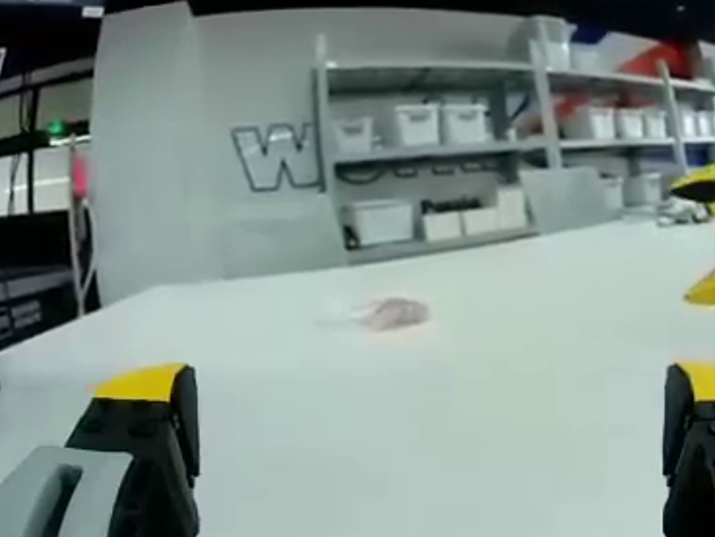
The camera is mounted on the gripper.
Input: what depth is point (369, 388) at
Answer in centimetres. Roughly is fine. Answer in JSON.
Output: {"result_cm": 33}
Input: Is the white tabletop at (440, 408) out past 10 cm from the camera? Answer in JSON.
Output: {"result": true}
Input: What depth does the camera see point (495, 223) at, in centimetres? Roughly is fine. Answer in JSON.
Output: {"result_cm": 220}
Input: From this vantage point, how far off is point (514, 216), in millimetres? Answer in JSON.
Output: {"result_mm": 2175}
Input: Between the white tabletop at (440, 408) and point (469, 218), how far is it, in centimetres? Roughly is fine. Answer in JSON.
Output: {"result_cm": 207}
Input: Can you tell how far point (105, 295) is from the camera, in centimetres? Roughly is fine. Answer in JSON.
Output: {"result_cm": 246}
